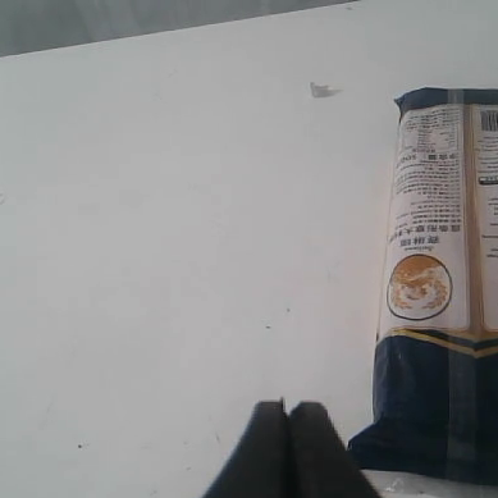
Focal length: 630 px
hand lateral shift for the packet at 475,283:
Right 0.09 m.
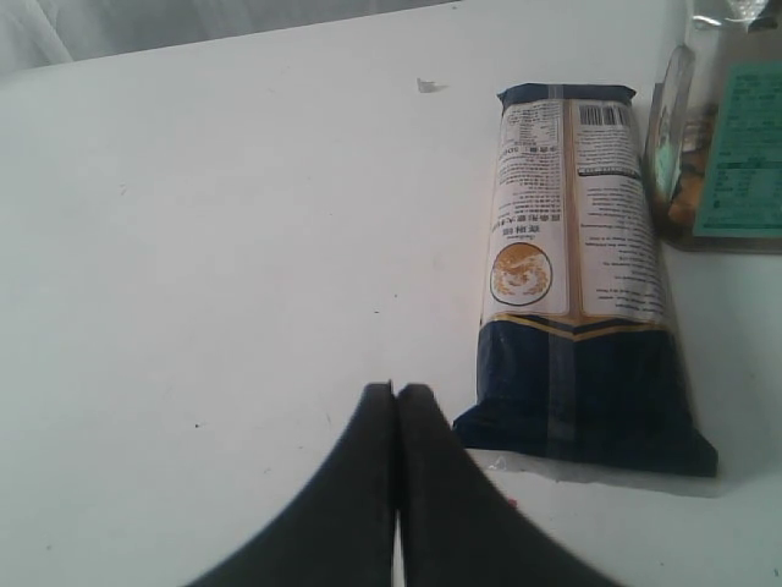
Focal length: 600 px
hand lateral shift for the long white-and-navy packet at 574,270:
Right 0.09 m.
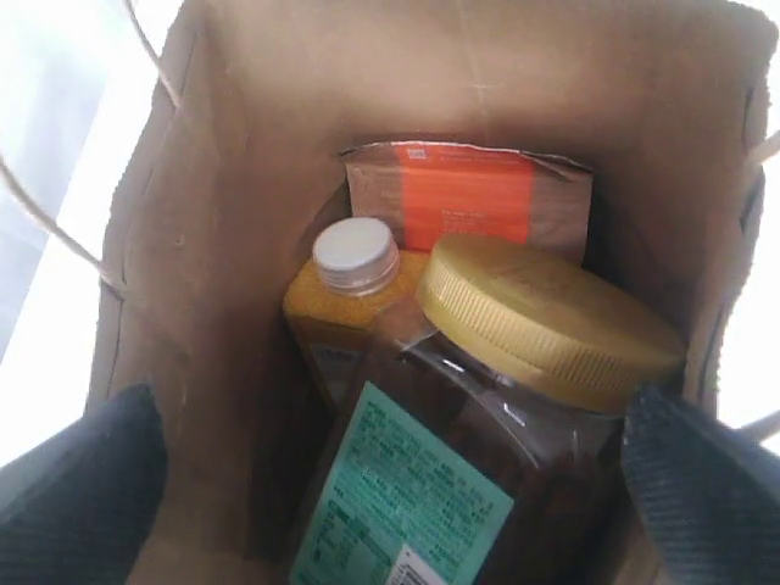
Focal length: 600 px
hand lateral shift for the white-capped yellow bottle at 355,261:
Left 0.02 m.
